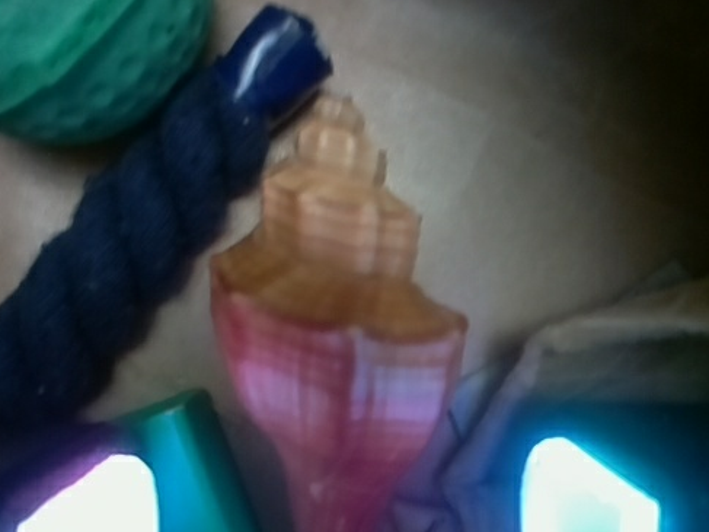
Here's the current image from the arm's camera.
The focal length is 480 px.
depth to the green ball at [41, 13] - 4.4 cm
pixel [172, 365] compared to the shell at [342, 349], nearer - the shell at [342, 349]
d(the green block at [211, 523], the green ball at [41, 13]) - 6.6 cm
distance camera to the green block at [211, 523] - 6.4 cm
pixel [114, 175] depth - 6.4 cm
